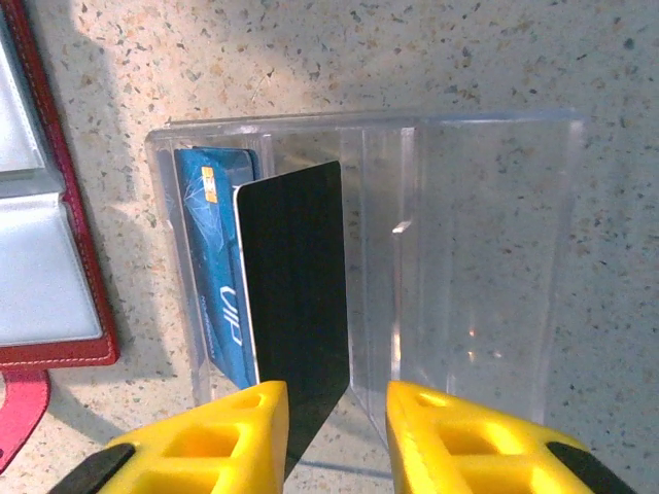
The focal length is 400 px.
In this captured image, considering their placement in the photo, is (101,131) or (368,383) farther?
(368,383)

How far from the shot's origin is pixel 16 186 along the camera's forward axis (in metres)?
0.148

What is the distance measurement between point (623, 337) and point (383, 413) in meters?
0.104

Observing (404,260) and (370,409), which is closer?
(404,260)

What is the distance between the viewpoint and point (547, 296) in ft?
0.518

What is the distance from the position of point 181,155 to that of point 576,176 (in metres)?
0.138

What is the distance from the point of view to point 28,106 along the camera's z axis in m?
0.139

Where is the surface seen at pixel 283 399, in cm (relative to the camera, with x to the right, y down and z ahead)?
(-1.0, 3.1, 8.4)

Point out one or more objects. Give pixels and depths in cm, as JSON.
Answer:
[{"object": "blue credit card", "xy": [217, 268], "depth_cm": 13.1}, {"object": "dark-faced card", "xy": [295, 288], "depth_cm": 11.8}]

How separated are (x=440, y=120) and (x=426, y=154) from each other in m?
0.012

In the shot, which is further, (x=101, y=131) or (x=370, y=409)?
(x=370, y=409)

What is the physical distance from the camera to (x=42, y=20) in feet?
0.452

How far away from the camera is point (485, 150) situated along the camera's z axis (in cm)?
14.2

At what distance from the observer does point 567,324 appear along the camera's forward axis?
0.529 feet

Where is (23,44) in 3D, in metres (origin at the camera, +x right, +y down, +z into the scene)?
(-0.105, -0.070, 0.136)

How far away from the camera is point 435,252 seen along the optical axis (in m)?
0.155

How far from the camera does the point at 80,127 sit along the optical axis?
148 mm

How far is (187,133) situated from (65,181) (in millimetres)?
52
